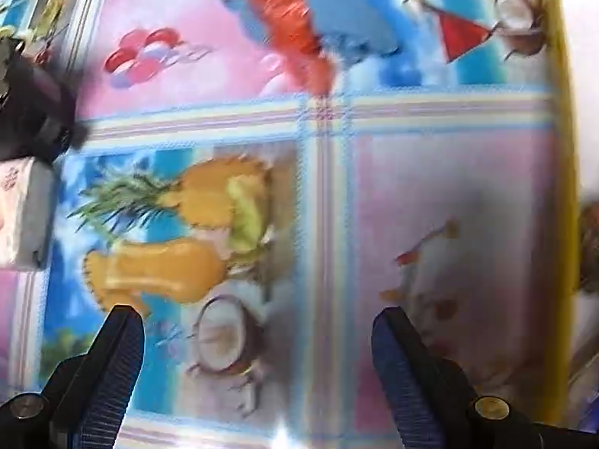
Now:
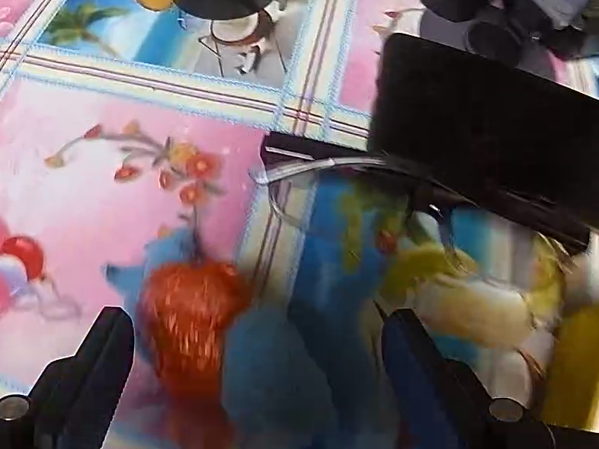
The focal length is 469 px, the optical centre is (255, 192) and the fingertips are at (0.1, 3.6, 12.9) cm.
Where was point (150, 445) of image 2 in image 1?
[282, 100]
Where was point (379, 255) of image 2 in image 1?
out of view
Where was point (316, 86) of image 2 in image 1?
out of view
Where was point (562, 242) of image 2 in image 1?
out of view
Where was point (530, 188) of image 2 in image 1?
out of view
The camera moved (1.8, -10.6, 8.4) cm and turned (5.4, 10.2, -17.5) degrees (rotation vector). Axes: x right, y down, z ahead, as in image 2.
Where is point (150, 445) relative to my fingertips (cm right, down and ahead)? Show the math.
Match in image 1: (282, 100)
Lens distortion: too large to triangulate
Depth by eye ≈ 13.6 cm
Right of the camera ≈ -3.5 cm
Down from the camera ≈ 8.4 cm
From the fingertips = (right, down, depth) − fingertips = (-3.5, 8.4, 13.6) − (0.1, 3.6, 12.9) = (-3.6, 4.8, 0.7) cm
Is that point where the fingertips would close? no
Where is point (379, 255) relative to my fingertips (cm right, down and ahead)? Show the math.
Match in image 1: out of view, so can't triangulate
Depth by eye ≈ 16.9 cm
Right of the camera ≈ 4.6 cm
Down from the camera ≈ 2.4 cm
From the fingertips = (right, down, depth) − fingertips = (4.6, 2.4, 16.9) − (0.1, 3.6, 12.9) = (4.5, -1.2, 4.0) cm
Is that point where the fingertips would close? no
